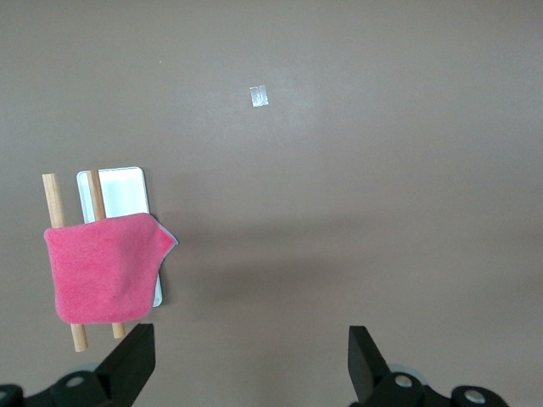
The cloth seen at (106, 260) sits 442 millimeters from the camera.
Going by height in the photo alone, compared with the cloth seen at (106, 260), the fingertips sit lower.
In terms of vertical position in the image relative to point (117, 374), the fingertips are further up.
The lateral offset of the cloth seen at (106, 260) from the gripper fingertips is 217 millimeters to the left.
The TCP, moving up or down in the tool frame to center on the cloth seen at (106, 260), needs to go 35 millimeters down.
